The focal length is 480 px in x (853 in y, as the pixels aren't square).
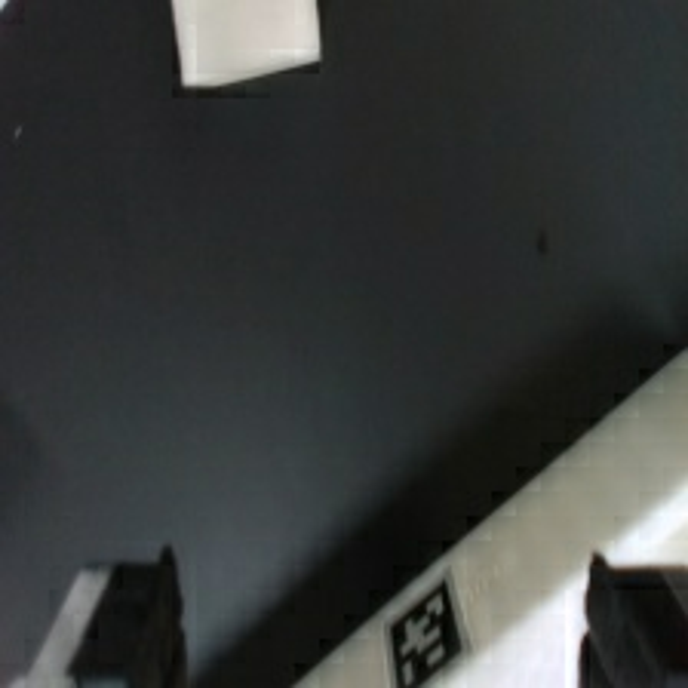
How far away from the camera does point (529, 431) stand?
0.512 feet

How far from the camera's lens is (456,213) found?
0.145 meters

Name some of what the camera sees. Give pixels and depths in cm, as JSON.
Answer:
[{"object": "small white block", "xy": [247, 38], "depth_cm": 10.8}]

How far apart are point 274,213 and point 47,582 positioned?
10.1 cm

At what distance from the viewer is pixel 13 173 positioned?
0.138 meters

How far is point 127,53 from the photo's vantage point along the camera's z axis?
13.4 centimetres

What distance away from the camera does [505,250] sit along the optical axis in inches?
5.79

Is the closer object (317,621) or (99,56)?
(99,56)

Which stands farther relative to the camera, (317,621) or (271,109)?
(317,621)

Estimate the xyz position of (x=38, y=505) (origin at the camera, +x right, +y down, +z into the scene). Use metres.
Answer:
(-0.098, 0.030, 0.153)

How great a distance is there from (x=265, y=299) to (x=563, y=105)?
3.66 inches

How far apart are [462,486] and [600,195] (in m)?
0.065

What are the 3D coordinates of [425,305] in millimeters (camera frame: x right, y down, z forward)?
(23, -6, 149)

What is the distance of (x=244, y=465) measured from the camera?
6.07 inches

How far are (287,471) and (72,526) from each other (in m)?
0.069

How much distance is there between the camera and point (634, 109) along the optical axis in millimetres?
142

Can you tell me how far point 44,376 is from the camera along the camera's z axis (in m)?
0.147
